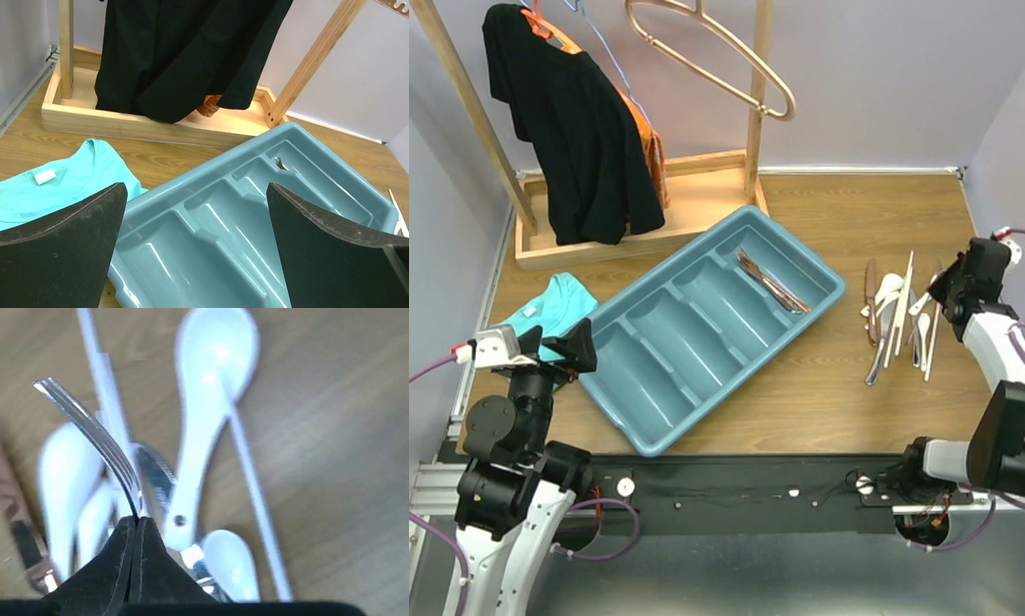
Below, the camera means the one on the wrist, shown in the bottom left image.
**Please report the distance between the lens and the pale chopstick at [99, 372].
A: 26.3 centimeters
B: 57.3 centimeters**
A: 26.3 centimeters

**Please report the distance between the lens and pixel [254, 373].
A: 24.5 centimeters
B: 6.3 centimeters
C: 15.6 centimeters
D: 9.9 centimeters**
A: 24.5 centimeters

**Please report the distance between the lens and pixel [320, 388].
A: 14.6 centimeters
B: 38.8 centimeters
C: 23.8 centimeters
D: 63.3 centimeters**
C: 23.8 centimeters

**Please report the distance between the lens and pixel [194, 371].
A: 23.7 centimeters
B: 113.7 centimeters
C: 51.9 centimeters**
A: 23.7 centimeters

